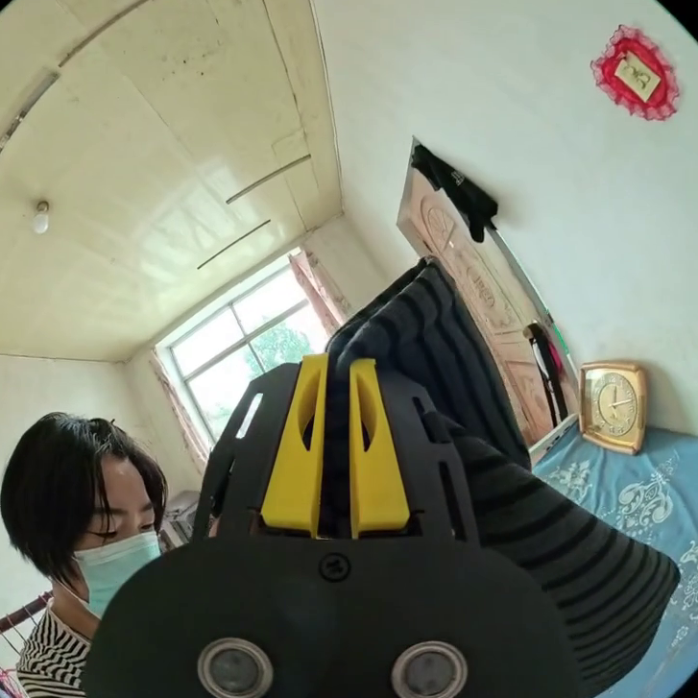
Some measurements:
what depth is point x=443, y=132 at
[m] Round it.
Answer:
0.9 m
Find out if point x=184, y=435 is farther than 4 m from the camera
(Y/N)
Answer:
N
For this image, determine the depth of point x=167, y=413. [m] Round it.
Answer:
2.8 m
Say the depth of point x=538, y=198. [m] Round it.
Answer:
0.7 m
Tell me the distance from the camera to point x=290, y=200. [m] Round it.
Answer:
2.3 m
what is distance of point x=517, y=363 to the camera
[m] Round it.
Answer:
1.4 m
